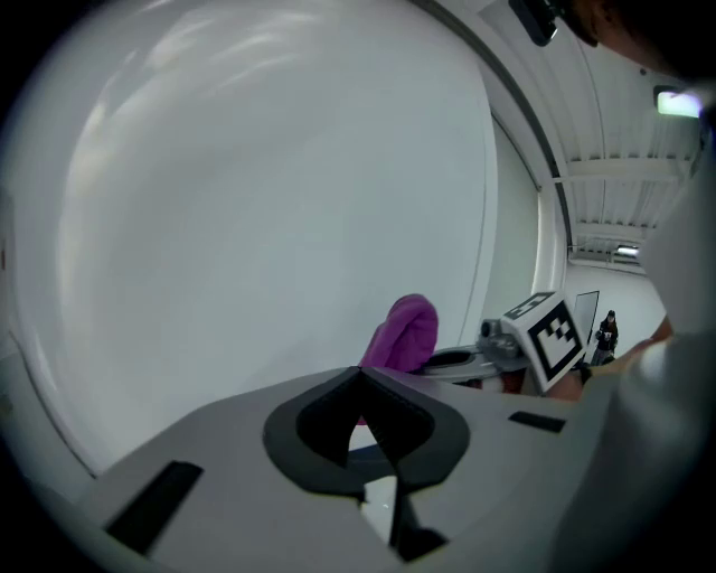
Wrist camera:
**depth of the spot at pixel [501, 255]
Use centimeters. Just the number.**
71.6

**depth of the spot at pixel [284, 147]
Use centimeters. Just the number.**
22.2

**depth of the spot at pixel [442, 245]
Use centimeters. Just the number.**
38.8

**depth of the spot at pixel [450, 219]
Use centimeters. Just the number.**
38.8

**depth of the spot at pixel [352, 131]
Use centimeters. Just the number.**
25.9

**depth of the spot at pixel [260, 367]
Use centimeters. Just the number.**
25.9

